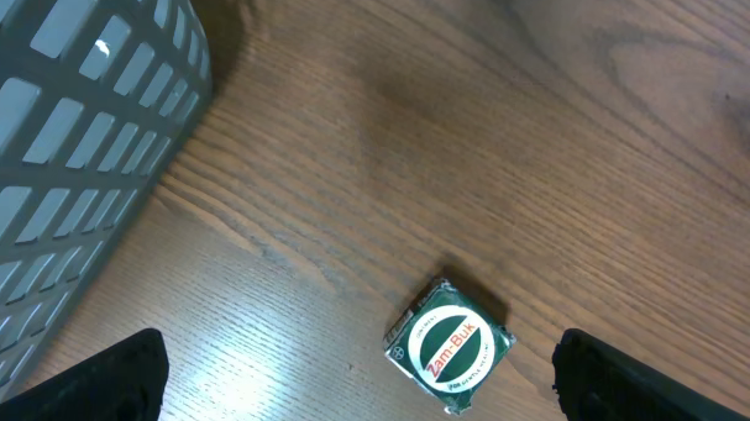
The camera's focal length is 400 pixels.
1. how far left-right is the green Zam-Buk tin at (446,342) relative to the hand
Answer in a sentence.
The side-to-side move that centers the gripper on the green Zam-Buk tin at (446,342) is 5.8cm right.
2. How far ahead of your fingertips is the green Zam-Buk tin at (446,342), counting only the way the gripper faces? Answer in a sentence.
In the pointing direction, the distance still to close between the jaws and the green Zam-Buk tin at (446,342) is 12.6cm.
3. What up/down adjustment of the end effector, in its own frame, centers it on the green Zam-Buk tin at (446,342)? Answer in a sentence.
In the gripper's own frame, the vertical correction needed to align with the green Zam-Buk tin at (446,342) is 11.9cm down.
